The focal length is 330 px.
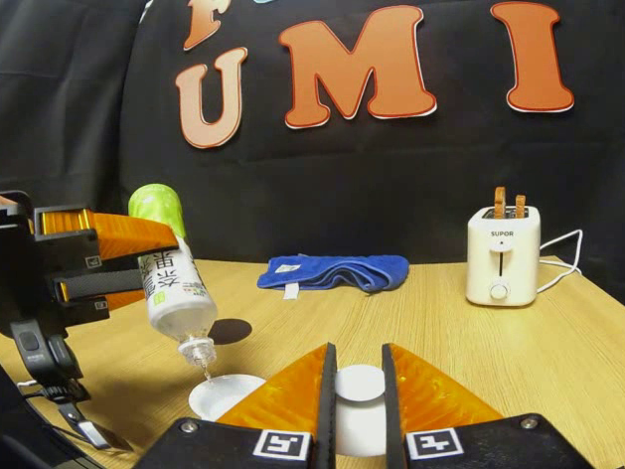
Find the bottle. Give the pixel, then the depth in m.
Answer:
[172, 289], 0.251 m

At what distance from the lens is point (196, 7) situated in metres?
0.807

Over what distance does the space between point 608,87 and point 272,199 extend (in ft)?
2.856

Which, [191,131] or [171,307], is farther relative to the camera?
[191,131]

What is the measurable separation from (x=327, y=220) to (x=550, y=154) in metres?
0.549

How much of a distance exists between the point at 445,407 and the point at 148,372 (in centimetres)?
43.2

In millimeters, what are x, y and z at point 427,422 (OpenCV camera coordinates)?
(36, 75, 86)

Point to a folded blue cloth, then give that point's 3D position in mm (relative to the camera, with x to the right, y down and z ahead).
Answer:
(333, 271), at (43, 91, 677)

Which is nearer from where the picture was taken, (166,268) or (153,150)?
(166,268)

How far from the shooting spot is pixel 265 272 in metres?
0.815

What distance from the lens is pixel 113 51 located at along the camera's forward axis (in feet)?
3.170

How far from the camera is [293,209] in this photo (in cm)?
82.5

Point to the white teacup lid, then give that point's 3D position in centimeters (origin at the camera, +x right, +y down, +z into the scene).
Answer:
[362, 409], at (1.7, 8.2, 11.1)

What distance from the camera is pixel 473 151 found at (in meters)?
0.572

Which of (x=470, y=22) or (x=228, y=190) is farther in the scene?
(x=228, y=190)

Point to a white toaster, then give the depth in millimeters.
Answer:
(500,252), 414 millimeters

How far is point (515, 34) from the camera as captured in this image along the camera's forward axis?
1.387 ft

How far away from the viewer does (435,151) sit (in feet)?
2.008

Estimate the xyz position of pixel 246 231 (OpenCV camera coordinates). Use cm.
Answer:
(-19.3, -0.9, 91.8)

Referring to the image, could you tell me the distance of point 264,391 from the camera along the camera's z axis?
115 mm

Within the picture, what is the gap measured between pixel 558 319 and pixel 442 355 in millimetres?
192

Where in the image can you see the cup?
(227, 393)
